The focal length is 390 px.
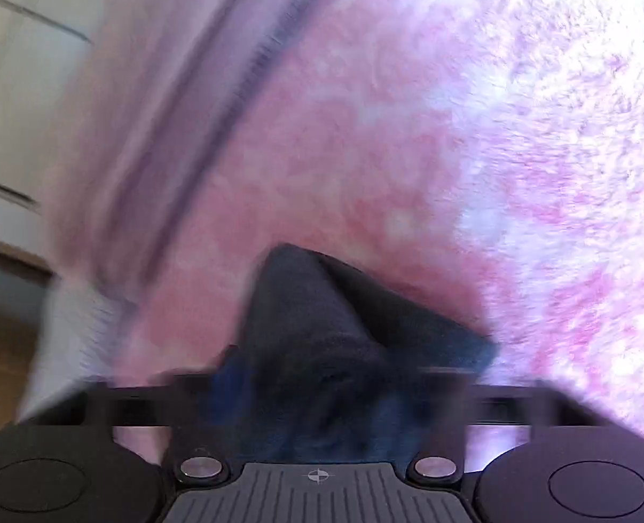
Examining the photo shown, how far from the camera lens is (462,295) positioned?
0.23 meters

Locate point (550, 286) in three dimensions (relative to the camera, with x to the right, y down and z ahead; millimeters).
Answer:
(120, 13, 185)

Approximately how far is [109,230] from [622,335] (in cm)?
62.4

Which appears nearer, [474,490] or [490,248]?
[474,490]

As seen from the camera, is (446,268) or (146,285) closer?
(446,268)

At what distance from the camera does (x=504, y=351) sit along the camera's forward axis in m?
0.19

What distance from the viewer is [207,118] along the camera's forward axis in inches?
21.45

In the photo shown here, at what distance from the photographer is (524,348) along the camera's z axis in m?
0.19

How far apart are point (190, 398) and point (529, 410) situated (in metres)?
0.07

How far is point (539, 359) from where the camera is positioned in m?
0.18

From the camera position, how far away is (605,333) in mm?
156

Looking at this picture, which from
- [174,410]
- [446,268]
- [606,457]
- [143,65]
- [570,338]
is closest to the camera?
[606,457]

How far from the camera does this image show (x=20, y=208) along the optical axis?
58.57 inches

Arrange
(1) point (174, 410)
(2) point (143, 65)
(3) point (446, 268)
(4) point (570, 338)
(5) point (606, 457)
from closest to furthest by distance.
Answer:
(5) point (606, 457)
(1) point (174, 410)
(4) point (570, 338)
(3) point (446, 268)
(2) point (143, 65)

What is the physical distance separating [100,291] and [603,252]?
662 mm

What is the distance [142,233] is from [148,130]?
6.39 inches

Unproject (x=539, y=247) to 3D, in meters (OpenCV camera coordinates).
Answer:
(0.119, -0.008, 0.196)

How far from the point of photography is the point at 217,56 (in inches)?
19.88

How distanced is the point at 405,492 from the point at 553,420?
0.04m

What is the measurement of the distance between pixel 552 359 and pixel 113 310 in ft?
2.12

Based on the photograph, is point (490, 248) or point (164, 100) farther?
point (164, 100)

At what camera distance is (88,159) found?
51.0 cm

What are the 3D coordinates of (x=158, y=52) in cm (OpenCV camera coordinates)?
(-22.6, -29.2, 46.9)
